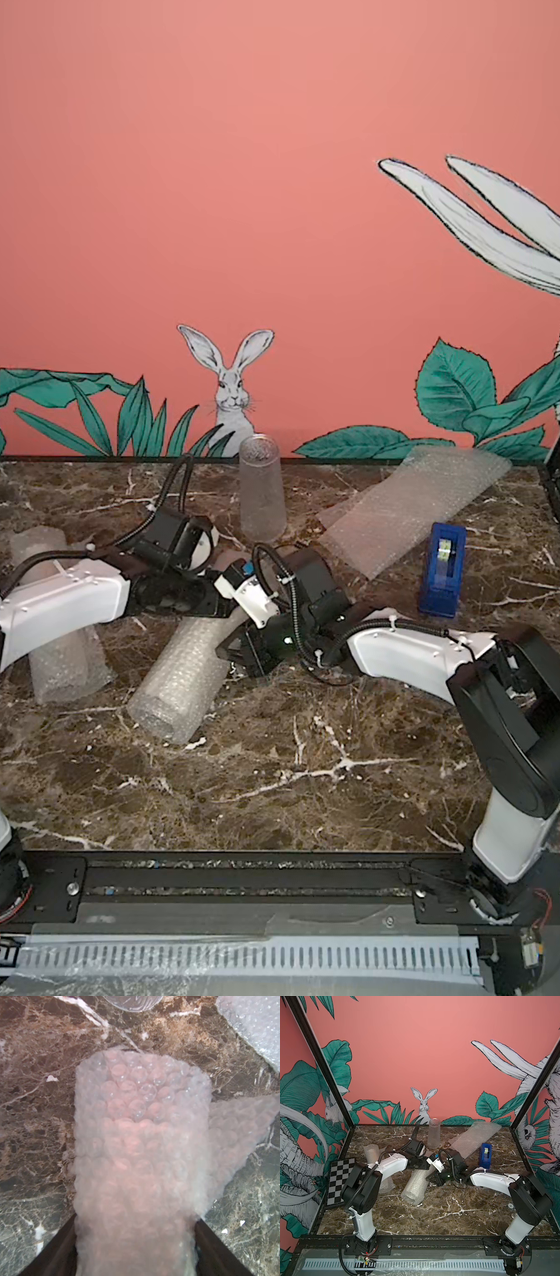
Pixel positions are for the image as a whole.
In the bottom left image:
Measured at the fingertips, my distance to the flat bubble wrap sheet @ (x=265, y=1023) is 276 mm.
